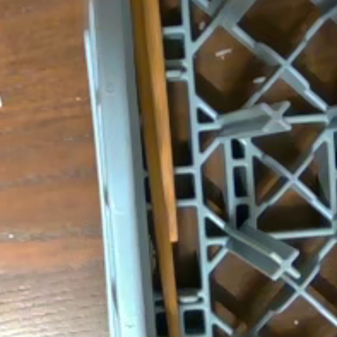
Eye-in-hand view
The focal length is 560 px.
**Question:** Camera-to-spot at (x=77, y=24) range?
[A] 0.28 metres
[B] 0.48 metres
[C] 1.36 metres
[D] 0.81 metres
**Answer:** A

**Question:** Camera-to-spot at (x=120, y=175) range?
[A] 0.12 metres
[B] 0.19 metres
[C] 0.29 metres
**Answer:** B

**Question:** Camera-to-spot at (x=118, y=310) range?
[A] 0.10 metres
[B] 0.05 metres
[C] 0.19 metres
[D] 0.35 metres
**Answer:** C

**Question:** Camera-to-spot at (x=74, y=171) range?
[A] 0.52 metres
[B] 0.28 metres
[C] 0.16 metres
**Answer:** B

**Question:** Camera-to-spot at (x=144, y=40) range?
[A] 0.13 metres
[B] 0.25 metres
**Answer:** B

